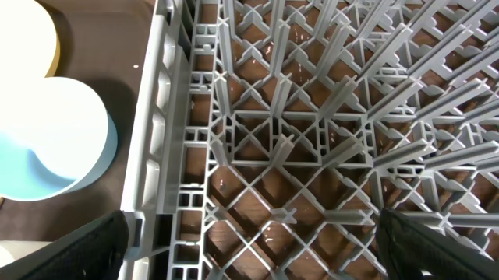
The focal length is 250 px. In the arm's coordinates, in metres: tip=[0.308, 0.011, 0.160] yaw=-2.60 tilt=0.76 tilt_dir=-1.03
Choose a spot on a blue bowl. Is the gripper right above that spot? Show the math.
Blue bowl: pixel (47, 148)
Where the gripper would land: (246, 228)
Offset right in the picture ≈ -0.219 m
Offset up in the picture ≈ 0.079 m
Picture right, in the arm's axes = (cos(yaw), sin(yaw)) = (cos(-2.60), sin(-2.60)) = (-0.857, -0.516)
Picture up, in the arm's axes = (-sin(yaw), cos(yaw)) = (0.516, -0.857)
Move = offset right × picture right + offset up × picture up = -0.219 × (-0.857, -0.516) + 0.079 × (0.516, -0.857) = (0.228, 0.045) m
New position = tip + move = (0.308, 0.011) + (0.228, 0.045) = (0.536, 0.056) m
Length of the move = √(0.228² + 0.045²) = 0.232 m
Lined up (within 0.02 m)? 0.232 ≥ 0.02, so no
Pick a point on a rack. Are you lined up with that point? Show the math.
Rack: pixel (313, 117)
Where the gripper would land: (246, 228)
Offset right in the picture ≈ 0.070 m
Offset up in the picture ≈ 0.115 m
Picture right, in the arm's axes = (cos(yaw), sin(yaw)) = (cos(-2.60), sin(-2.60)) = (-0.857, -0.516)
Picture up, in the arm's axes = (-sin(yaw), cos(yaw)) = (0.516, -0.857)
Move = offset right × picture right + offset up × picture up = 0.070 × (-0.857, -0.516) + 0.115 × (0.516, -0.857) = (-0.001, -0.135) m
New position = tip + move = (0.308, 0.011) + (-0.001, -0.135) = (0.307, -0.124) m
Length of the move = √((-0.001)² + (-0.135)²) = 0.135 m
Lined up (within 0.02 m)? 0.135 ≥ 0.02, so no
